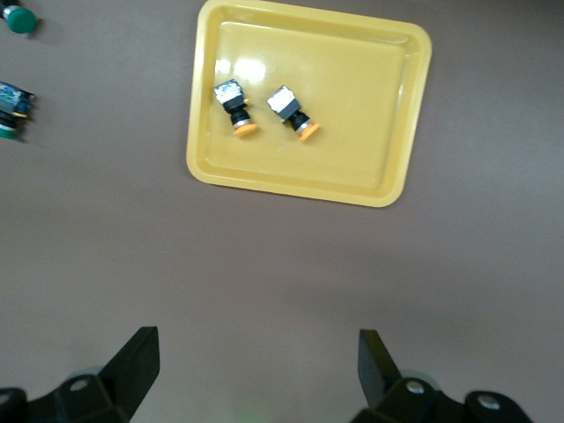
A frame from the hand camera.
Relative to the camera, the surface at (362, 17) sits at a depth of 48 cm.
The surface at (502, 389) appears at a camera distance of 62 cm.
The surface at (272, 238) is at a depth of 57 cm.
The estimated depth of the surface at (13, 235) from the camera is 57 cm.
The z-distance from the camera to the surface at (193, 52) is 51 cm.
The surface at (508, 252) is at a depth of 57 cm.
